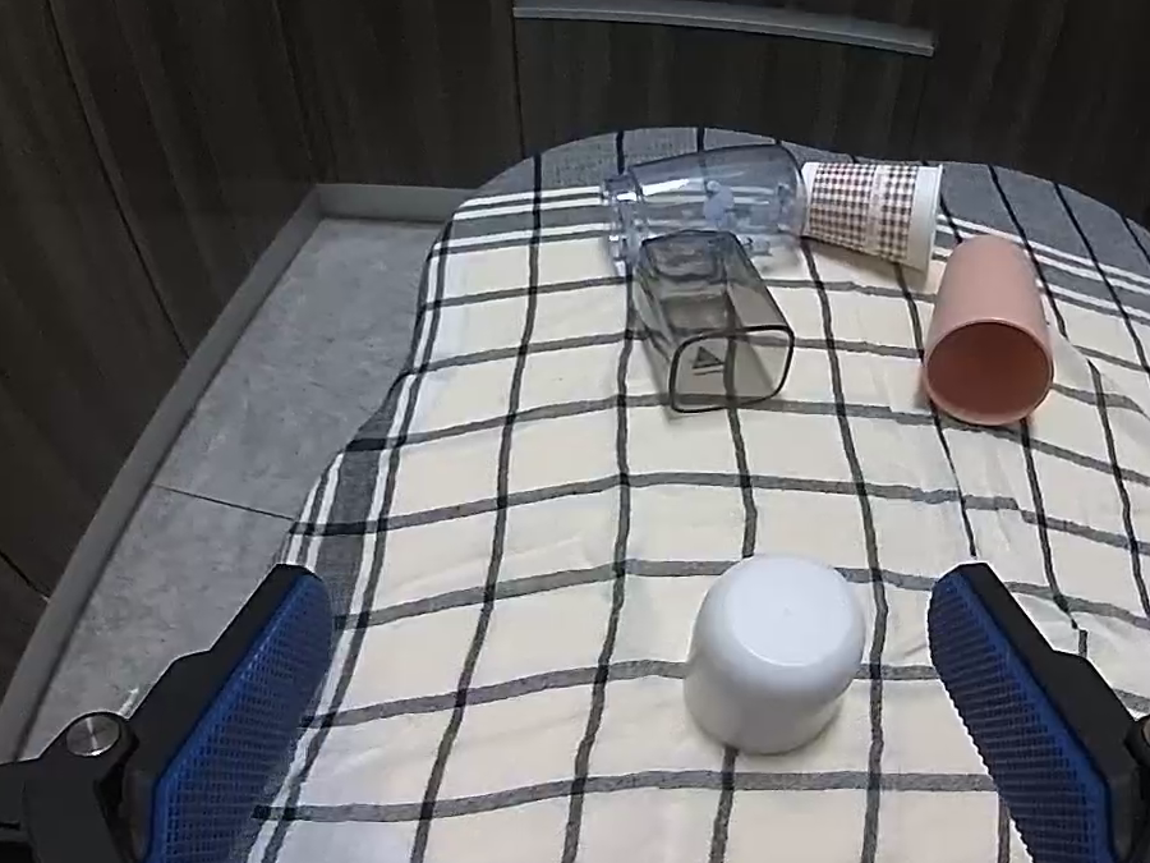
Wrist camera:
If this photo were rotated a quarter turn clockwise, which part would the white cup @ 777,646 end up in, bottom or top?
bottom

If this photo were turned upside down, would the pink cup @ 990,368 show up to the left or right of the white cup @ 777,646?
left

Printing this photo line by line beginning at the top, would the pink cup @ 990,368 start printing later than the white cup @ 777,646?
no

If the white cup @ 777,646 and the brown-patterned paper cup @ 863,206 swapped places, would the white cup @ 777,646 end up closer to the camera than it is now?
no

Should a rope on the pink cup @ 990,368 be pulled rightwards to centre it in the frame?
no

